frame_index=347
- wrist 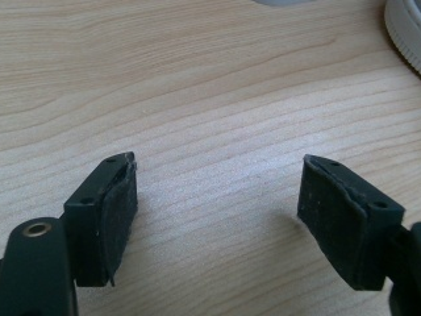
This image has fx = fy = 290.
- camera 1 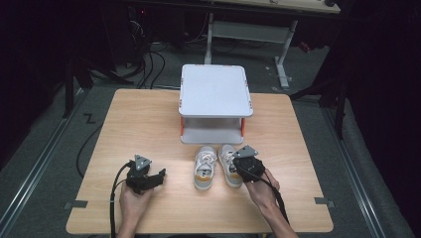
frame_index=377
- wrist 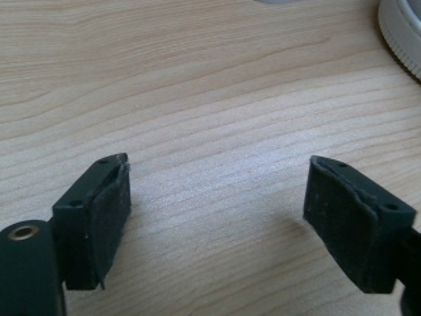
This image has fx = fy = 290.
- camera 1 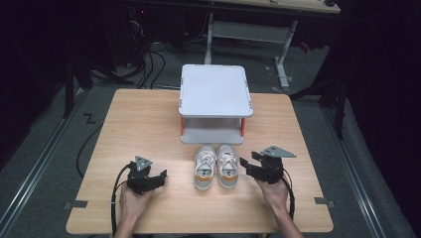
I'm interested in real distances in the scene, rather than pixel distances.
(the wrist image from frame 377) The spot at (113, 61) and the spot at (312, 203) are 11.4cm apart.
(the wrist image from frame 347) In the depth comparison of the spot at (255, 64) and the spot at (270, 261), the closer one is the spot at (270, 261).
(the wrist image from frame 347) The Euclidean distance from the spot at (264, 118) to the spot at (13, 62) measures 12.6cm.
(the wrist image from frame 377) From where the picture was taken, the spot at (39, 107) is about 12.1cm away.
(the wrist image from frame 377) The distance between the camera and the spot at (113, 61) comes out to 14.1cm.
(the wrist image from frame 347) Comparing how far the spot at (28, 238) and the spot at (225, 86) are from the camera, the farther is the spot at (225, 86).
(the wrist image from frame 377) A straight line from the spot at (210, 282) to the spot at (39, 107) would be 10.2cm long.
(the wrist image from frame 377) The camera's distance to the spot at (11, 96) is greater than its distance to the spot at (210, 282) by 2.6cm.
